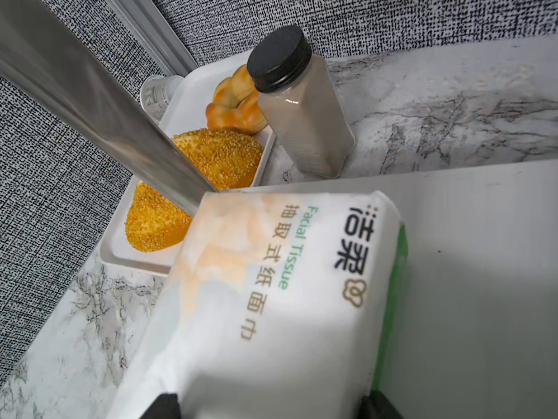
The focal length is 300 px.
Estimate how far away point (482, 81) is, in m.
0.24
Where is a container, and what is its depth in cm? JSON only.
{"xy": [297, 99], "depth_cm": 20.4}
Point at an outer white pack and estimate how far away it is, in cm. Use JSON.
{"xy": [267, 328], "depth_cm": 9.5}
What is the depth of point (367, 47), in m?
0.34
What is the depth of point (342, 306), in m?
0.09
